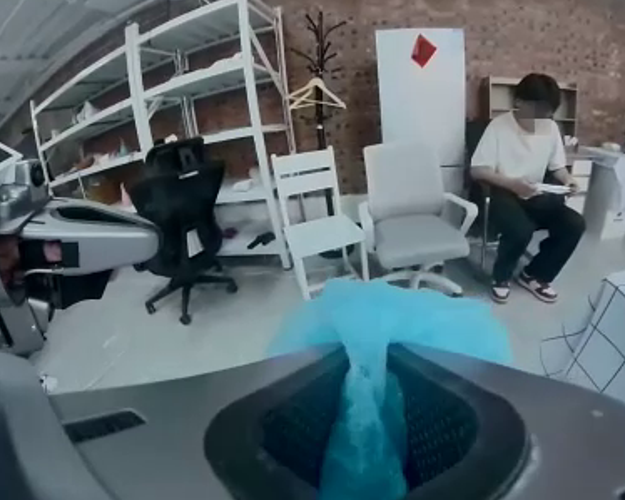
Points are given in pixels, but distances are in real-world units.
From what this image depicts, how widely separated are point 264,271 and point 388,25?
215.1cm

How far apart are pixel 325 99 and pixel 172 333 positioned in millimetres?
1762

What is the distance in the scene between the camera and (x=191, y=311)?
5.489 feet

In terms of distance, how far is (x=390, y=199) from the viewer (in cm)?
138.2

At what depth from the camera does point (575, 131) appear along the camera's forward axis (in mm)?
1267

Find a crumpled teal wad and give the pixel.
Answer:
[363,452]

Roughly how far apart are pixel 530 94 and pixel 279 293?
6.004ft

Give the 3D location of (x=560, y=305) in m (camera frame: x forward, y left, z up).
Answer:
(0.978, -1.326, -0.354)

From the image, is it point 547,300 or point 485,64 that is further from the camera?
point 485,64

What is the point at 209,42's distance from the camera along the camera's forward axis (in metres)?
1.770

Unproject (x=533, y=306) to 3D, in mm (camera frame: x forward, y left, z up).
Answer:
(1044, -1170, -350)

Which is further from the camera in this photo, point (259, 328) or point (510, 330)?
point (259, 328)

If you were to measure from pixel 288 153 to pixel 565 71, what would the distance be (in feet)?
8.469

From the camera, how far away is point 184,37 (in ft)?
5.055

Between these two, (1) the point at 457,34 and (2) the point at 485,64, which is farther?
(2) the point at 485,64

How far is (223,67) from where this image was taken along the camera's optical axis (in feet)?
4.405

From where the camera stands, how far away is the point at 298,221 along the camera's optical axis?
2375 mm

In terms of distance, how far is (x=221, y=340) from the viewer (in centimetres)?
139.9
